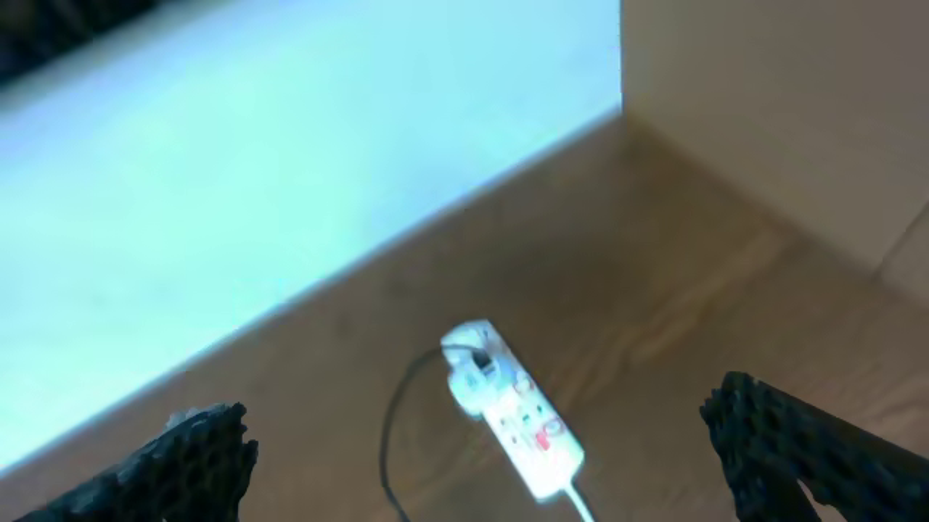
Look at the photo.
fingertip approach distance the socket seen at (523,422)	30.9cm
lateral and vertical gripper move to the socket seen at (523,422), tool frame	6.4cm to the right and 29.3cm down
